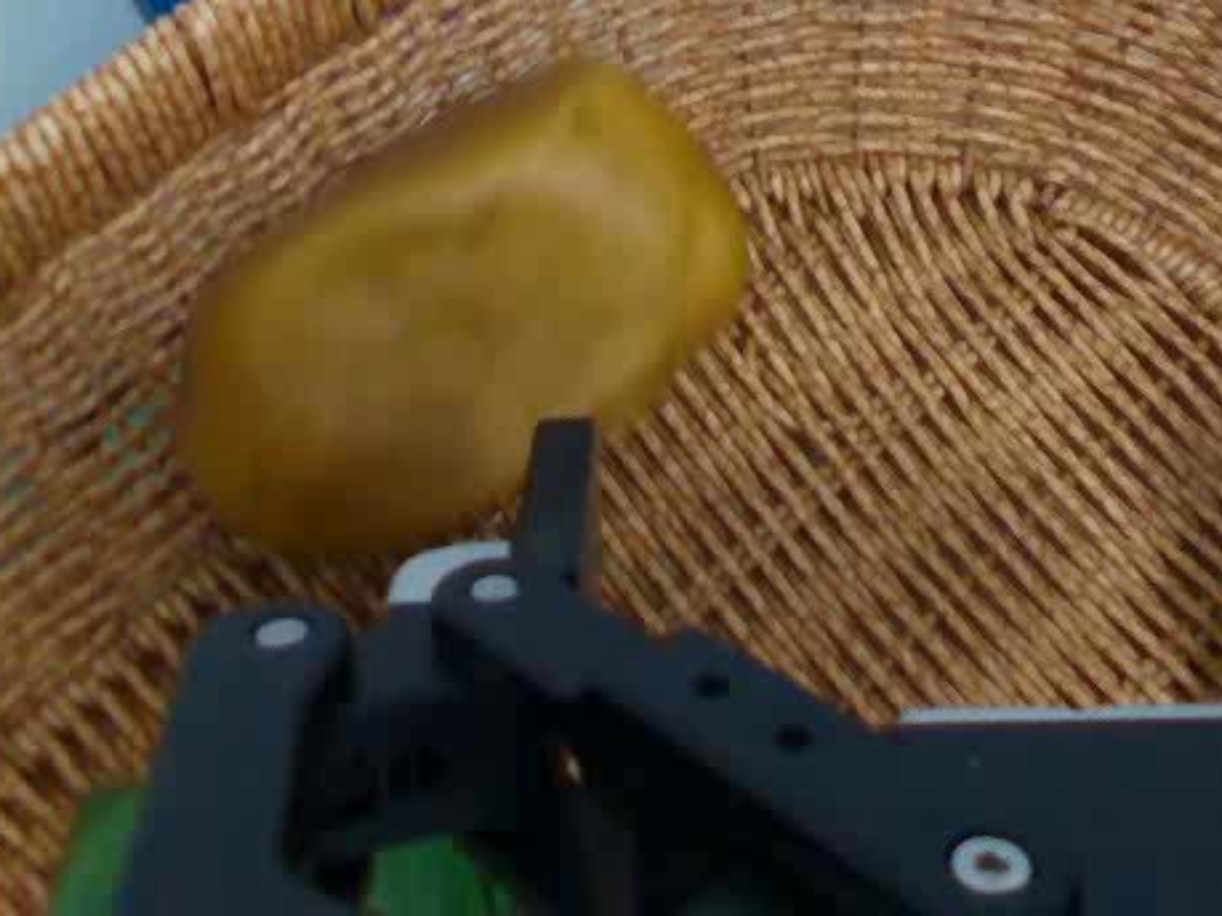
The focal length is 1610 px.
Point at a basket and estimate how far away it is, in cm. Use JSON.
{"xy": [1103, 78], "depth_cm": 29.1}
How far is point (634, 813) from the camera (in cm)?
11.8
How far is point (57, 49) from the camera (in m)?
0.453
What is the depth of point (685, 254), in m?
0.236
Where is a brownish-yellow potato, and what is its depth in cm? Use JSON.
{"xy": [531, 262], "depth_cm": 23.4}
